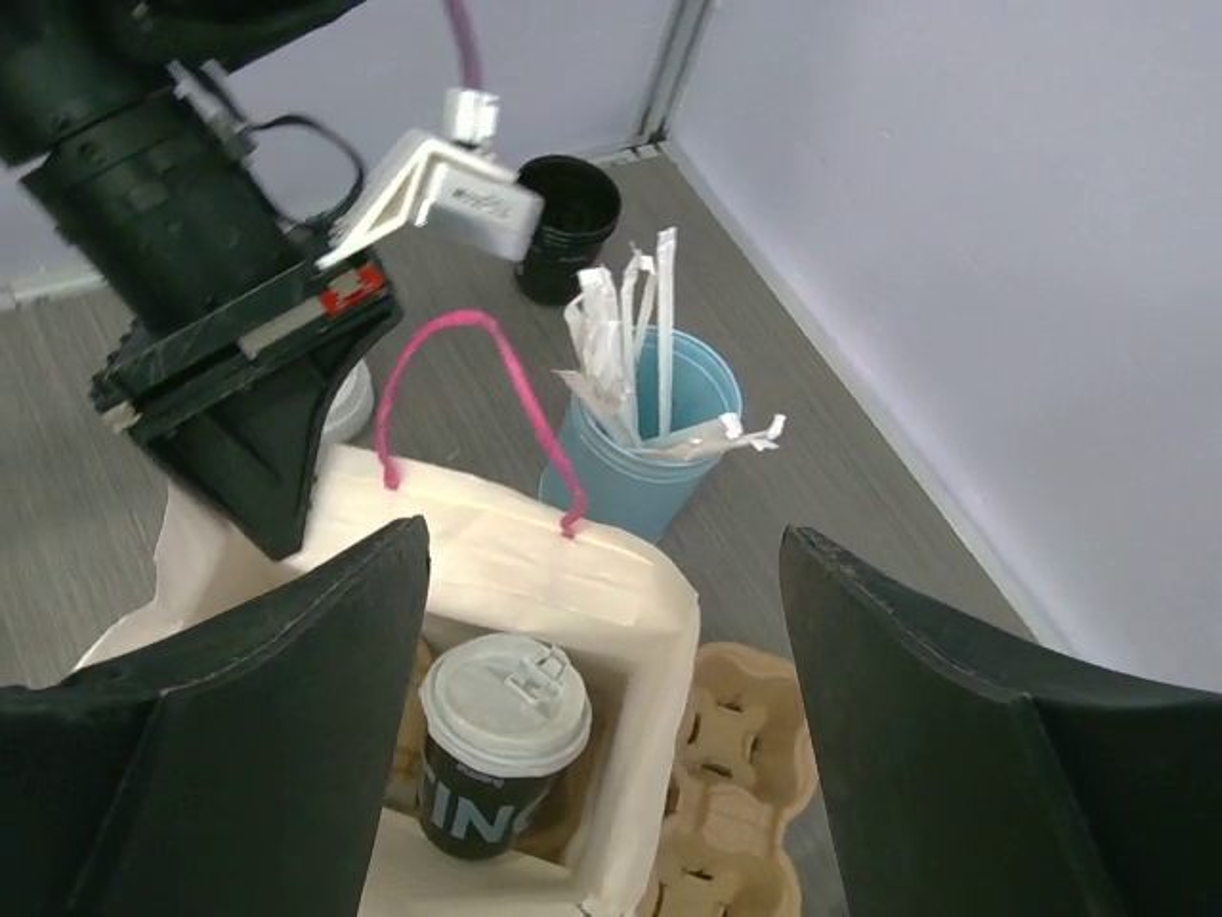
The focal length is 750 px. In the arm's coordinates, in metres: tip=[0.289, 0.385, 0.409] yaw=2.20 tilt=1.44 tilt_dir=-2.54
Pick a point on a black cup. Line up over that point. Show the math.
Black cup: pixel (472, 816)
Going straight down, the gripper lands at: (486, 761)
Offset right in the picture: about -0.002 m
Offset up in the picture: about -0.020 m
Picture right, in the arm's axes = (cos(yaw), sin(yaw)) = (cos(2.20), sin(2.20)) = (-0.589, 0.808)
Picture up, in the arm's axes = (-sin(yaw), cos(yaw)) = (-0.808, -0.589)
Move = offset right * picture right + offset up * picture up = -0.002 * (-0.589, 0.808) + (-0.020) * (-0.808, -0.589) = (0.017, 0.010) m
New position = tip + move = (0.289, 0.385) + (0.017, 0.010) = (0.306, 0.395) m
Length of the move = sqrt(0.017^2 + 0.010^2) = 0.01972 m
Lined up to begin with (within 0.02 m)? 0.01972 < 0.02, so yes
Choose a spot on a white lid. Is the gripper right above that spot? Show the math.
White lid: pixel (506, 705)
Going straight down, the gripper lands at: (486, 761)
Offset right in the picture: about 0.007 m
Offset up in the picture: about 0.027 m
Picture right, in the arm's axes = (cos(yaw), sin(yaw)) = (cos(2.20), sin(2.20)) = (-0.589, 0.808)
Picture up, in the arm's axes = (-sin(yaw), cos(yaw)) = (-0.808, -0.589)
Move = offset right * picture right + offset up * picture up = 0.007 * (-0.589, 0.808) + 0.027 * (-0.808, -0.589) = (-0.026, -0.010) m
New position = tip + move = (0.289, 0.385) + (-0.026, -0.010) = (0.263, 0.375) m
Length of the move = sqrt((-0.026)^2 + (-0.010)^2) = 0.028 m
Lined up (within 0.02 m)? 0.028 >= 0.02, so no
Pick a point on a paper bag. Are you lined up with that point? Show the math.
Paper bag: pixel (596, 593)
Going straight down, the gripper lands at: (486, 761)
Offset right in the picture: about 0.033 m
Offset up in the picture: about 0.055 m
Picture right, in the arm's axes = (cos(yaw), sin(yaw)) = (cos(2.20), sin(2.20)) = (-0.589, 0.808)
Picture up, in the arm's axes = (-sin(yaw), cos(yaw)) = (-0.808, -0.589)
Move = offset right * picture right + offset up * picture up = 0.033 * (-0.589, 0.808) + 0.055 * (-0.808, -0.589) = (-0.064, -0.006) m
New position = tip + move = (0.289, 0.385) + (-0.064, -0.006) = (0.225, 0.379) m
Length of the move = sqrt((-0.064)^2 + (-0.006)^2) = 0.064 m
Lined up (within 0.02 m)? 0.064 >= 0.02, so no
